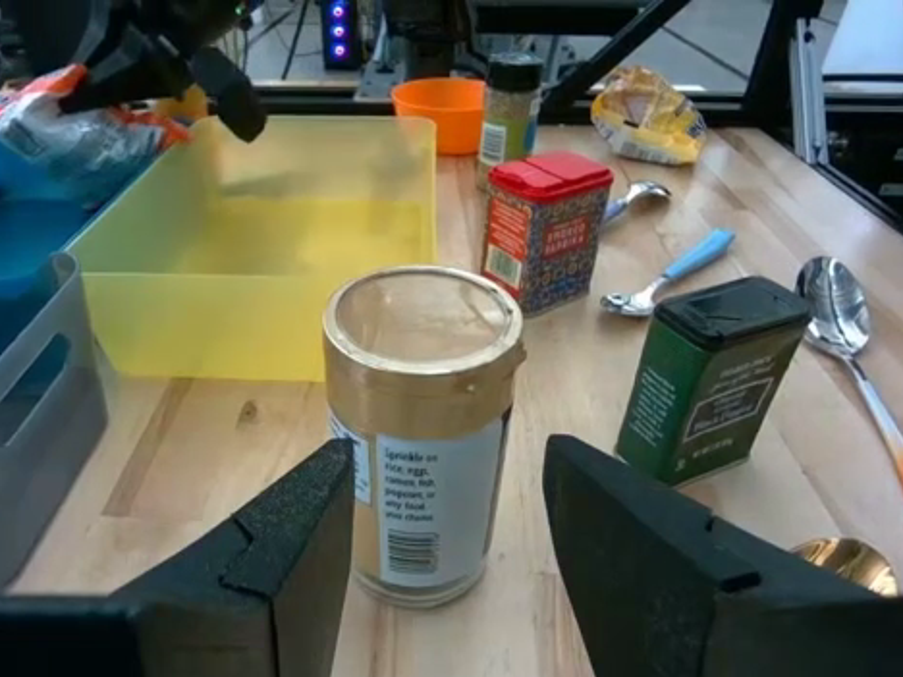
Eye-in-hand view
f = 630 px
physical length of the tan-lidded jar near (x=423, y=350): 12 cm
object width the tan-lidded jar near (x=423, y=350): 5 cm
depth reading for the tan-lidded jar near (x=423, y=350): 17 cm
